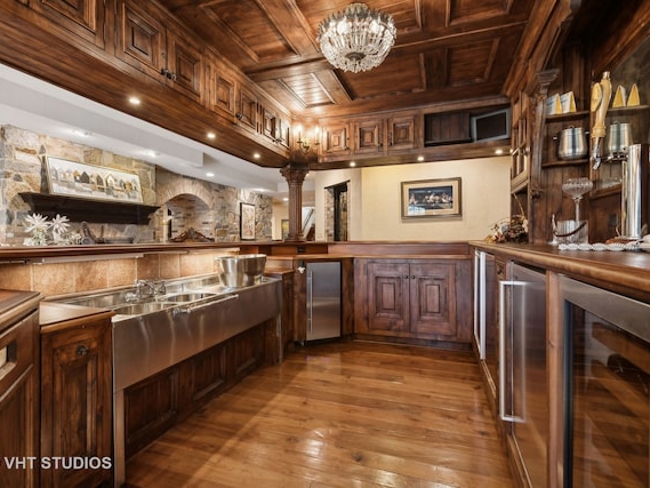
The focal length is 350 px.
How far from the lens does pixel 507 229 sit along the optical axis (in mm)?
2874

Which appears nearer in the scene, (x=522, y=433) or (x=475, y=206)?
(x=522, y=433)

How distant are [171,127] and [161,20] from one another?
861 millimetres

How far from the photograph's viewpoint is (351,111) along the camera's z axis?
12.5ft

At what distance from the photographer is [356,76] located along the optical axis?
3054 millimetres

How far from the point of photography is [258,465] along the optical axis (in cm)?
170

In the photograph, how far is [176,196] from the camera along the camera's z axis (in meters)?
6.66

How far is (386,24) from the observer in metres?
2.12

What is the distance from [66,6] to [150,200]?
4700mm

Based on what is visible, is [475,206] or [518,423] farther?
[475,206]

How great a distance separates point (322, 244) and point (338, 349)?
4.17 ft

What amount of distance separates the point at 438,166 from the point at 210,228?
15.9ft

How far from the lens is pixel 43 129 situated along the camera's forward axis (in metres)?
4.09

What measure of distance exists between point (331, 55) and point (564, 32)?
1.30m

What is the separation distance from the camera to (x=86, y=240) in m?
2.84

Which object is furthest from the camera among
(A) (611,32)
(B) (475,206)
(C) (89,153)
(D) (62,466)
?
(B) (475,206)

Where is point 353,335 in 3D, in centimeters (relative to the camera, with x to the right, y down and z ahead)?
(31, 102, 388)

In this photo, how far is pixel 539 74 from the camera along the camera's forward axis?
231 centimetres

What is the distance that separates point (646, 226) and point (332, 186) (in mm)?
6149

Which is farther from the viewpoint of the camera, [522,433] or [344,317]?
[344,317]

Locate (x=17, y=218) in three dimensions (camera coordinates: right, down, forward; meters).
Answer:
(-3.79, -0.31, 4.17)

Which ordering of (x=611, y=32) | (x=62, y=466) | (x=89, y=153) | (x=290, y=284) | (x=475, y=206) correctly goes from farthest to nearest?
(x=475, y=206) → (x=89, y=153) → (x=290, y=284) → (x=611, y=32) → (x=62, y=466)

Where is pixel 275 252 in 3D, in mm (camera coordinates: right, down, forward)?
(-571, 93, 3987)
